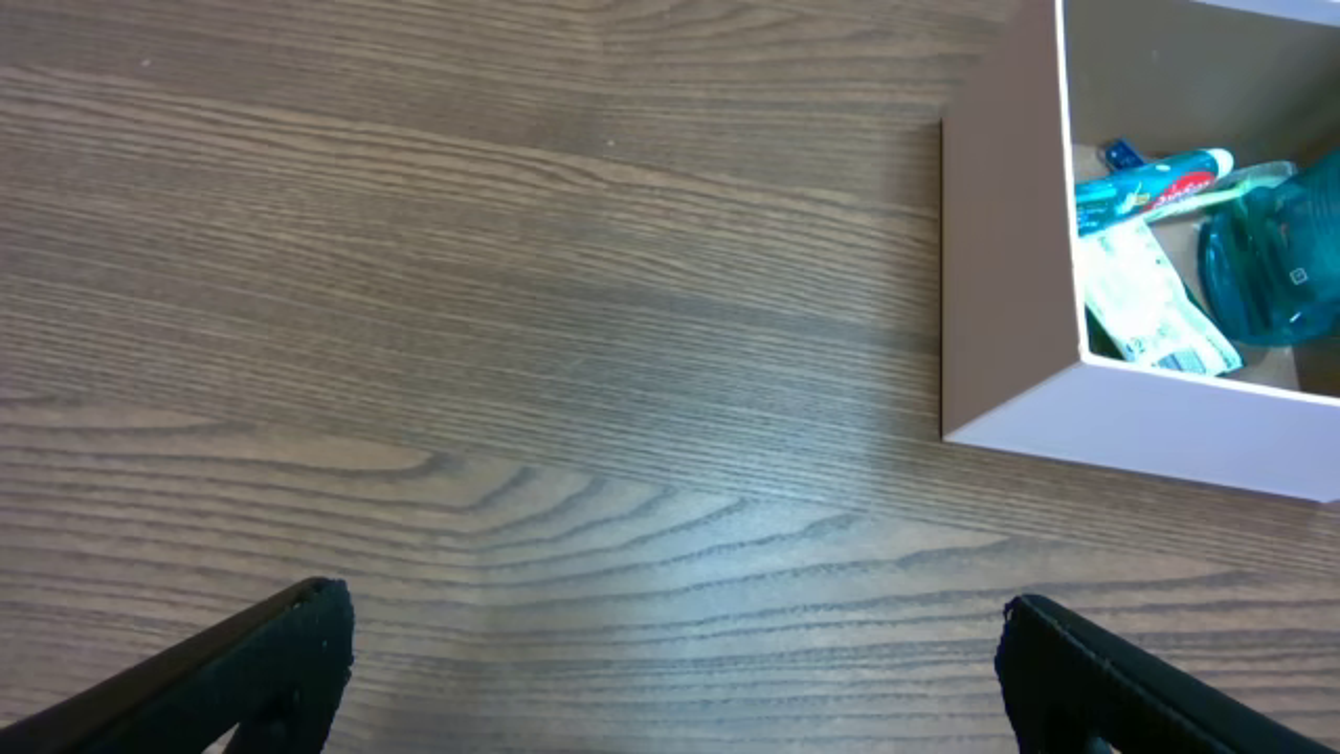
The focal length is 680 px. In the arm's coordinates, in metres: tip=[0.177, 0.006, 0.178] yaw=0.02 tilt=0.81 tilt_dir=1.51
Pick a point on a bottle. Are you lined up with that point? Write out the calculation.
Bottle: pixel (1271, 231)
Spot straight below the gripper: (624, 623)
Gap right in the image: about 0.295 m
Gap up in the image: about 0.175 m
Image right, in the arm's axes = (cos(yaw), sin(yaw)) = (cos(0.02), sin(0.02)) = (1.000, 0.020)
Image up, in the arm's axes = (-sin(yaw), cos(yaw)) = (-0.020, 1.000)
Move = gap right * image right + gap up * image up = 0.295 * (1.000, 0.020) + 0.175 * (-0.020, 1.000) = (0.291, 0.181) m
New position = tip + move = (0.177, 0.006) + (0.291, 0.181) = (0.468, 0.187) m
Distance to move = sqrt(0.291^2 + 0.181^2) = 0.343 m
Lined up (within 0.02 m)? 0.343 >= 0.02, so no
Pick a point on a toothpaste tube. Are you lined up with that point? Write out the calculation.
Toothpaste tube: pixel (1137, 189)
Spot straight below the gripper: (624, 623)
Gap right in the image: about 0.223 m
Gap up in the image: about 0.187 m
Image right, in the arm's axes = (cos(yaw), sin(yaw)) = (cos(0.02), sin(0.02)) = (1.000, 0.020)
Image up, in the arm's axes = (-sin(yaw), cos(yaw)) = (-0.020, 1.000)
Move = gap right * image right + gap up * image up = 0.223 * (1.000, 0.020) + 0.187 * (-0.020, 1.000) = (0.219, 0.191) m
New position = tip + move = (0.177, 0.006) + (0.219, 0.191) = (0.396, 0.197) m
Distance to move = sqrt(0.219^2 + 0.191^2) = 0.291 m
Lined up (within 0.02 m)? 0.291 >= 0.02, so no
